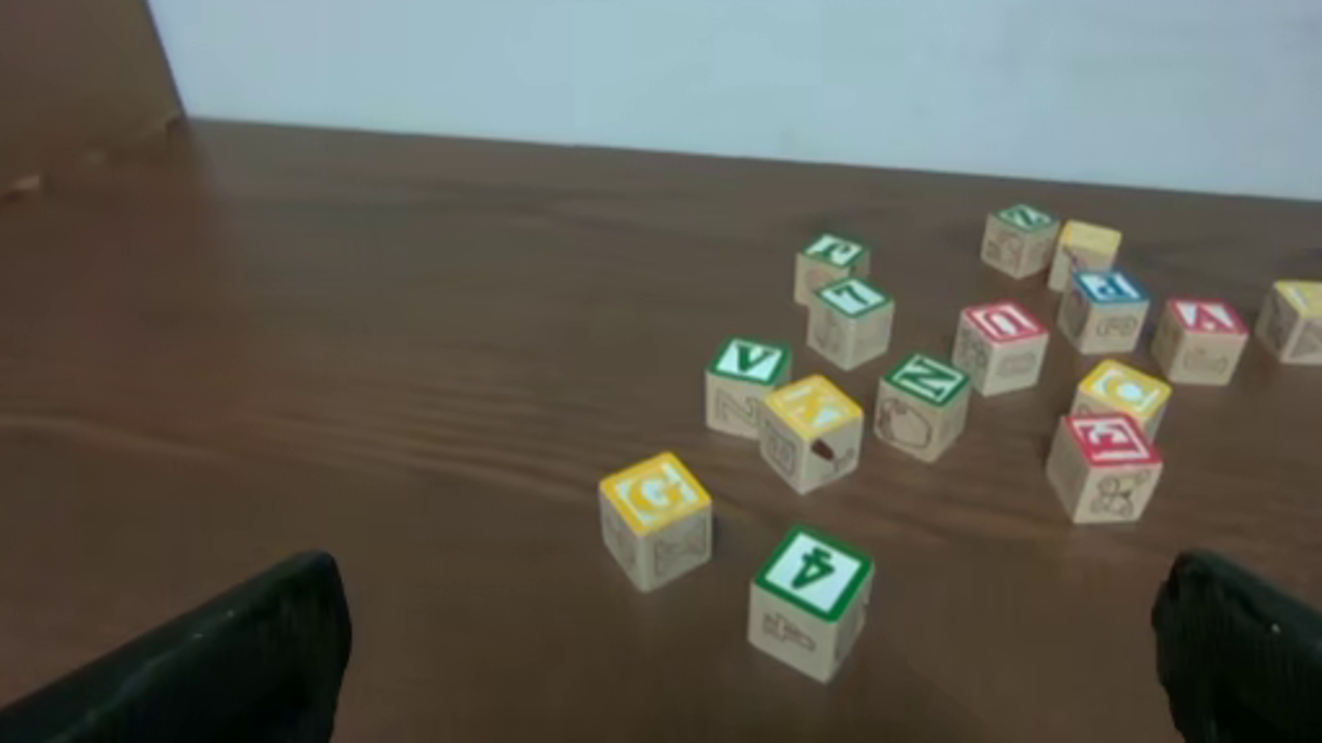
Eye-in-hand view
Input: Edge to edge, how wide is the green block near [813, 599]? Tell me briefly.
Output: It's about 3.9 cm across.
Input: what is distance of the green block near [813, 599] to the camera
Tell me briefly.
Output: Roughly 25.6 cm.
